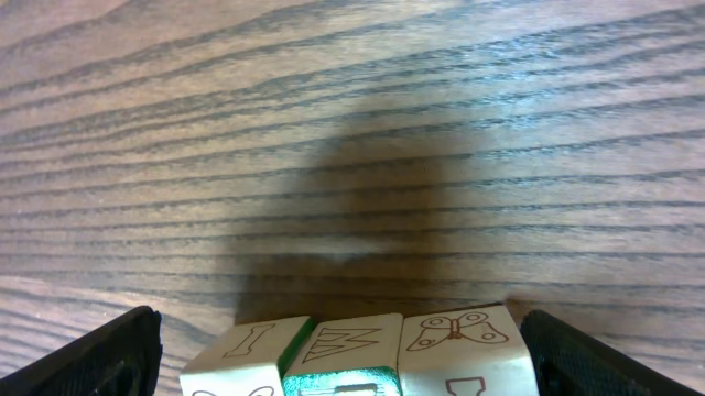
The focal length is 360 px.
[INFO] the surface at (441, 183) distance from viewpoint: 11 cm
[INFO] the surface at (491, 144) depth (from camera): 10 cm
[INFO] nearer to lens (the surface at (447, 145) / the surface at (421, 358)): the surface at (421, 358)
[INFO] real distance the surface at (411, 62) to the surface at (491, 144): 3 cm
